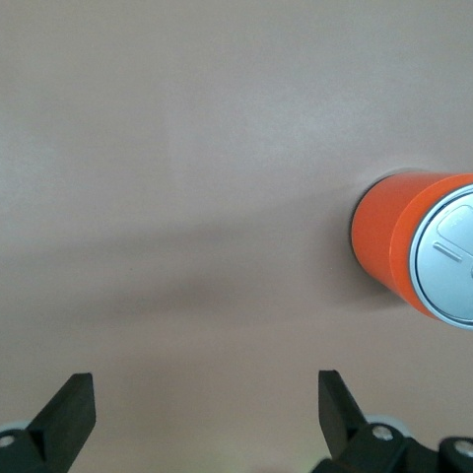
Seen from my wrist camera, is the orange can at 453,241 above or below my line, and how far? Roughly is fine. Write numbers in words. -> Up twenty-seven millimetres.
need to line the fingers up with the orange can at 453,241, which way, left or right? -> Right.
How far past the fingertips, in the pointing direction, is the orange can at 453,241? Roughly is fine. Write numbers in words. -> Two hundred forty-four millimetres.
